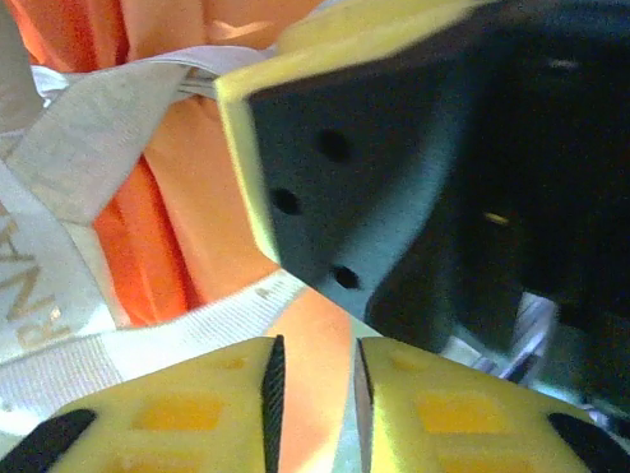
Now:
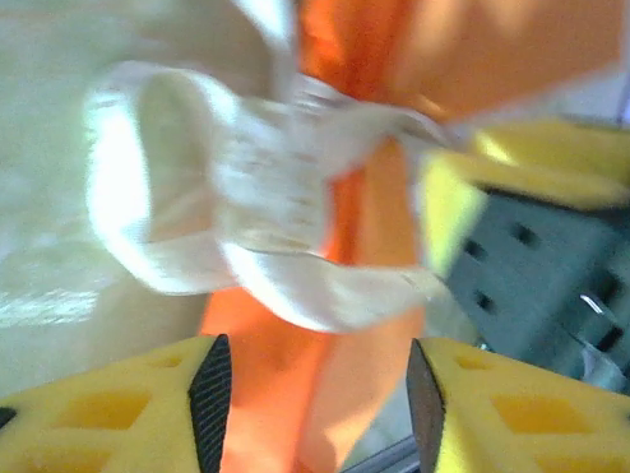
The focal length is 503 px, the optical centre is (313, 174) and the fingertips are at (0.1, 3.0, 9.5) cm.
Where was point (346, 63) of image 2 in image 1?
[56, 27]
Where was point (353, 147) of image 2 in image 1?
[125, 139]
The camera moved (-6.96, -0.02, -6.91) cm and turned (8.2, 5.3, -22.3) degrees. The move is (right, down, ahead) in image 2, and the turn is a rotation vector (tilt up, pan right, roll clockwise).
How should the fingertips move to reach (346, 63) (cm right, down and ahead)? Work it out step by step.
Same point in image 1: (56, 27)
Lens distortion: small
Corrected for the turn = (56, 27) rotated by (-8.2, -5.3, 22.3) degrees = (72, 2)
Parallax in x = 72 - 346 = -274 px
Pixels from centre = 72 - 313 = -241 px
Depth = (focal length · move right - pixels from centre · move ahead) / parallax = (503 · (-6.96) - (-241) · (-6.91)) / (-274) = (-3500.88 - 1665.31) / (-274) = -5166.19 / (-274) = 18.9 cm
Right of the camera = (x - centre x) · depth / focal length = (346 - 313) · 18.9 / 503 = 1.2 cm
Down from the camera = (y - centre y) · depth / focal length = (63 - 174) · 18.9 / 503 = -4.2 cm
From the fingertips = (right, down, depth) - fingertips = (1.2, -4.2, 18.9) - (0.1, 3.0, 9.5) = (1.1, -7.2, 9.4) cm
Between the fingers? no
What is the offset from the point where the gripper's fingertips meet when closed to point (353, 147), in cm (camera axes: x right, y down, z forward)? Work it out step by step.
Same point in image 1: (125, 139)
Lens distortion: small
Corrected for the turn = (125, 139) rotated by (-8.2, -5.3, 22.3) degrees = (88, 129)
Parallax in x = 88 - 353 = -265 px
Pixels from centre = 88 - 313 = -225 px
Depth = (focal length · move right - pixels from centre · move ahead) / parallax = (503 · (-6.96) - (-225) · (-6.91)) / (-265) = (-3500.88 - 1554.75) / (-265) = -5055.63 / (-265) = 19.1 cm
Right of the camera = (x - centre x) · depth / focal length = (353 - 313) · 19.1 / 503 = 1.5 cm
Down from the camera = (y - centre y) · depth / focal length = (147 - 174) · 19.1 / 503 = -1.0 cm
From the fingertips = (right, down, depth) - fingertips = (1.5, -1.0, 19.1) - (0.1, 3.0, 9.5) = (1.4, -4.0, 9.6) cm
Between the fingers? no
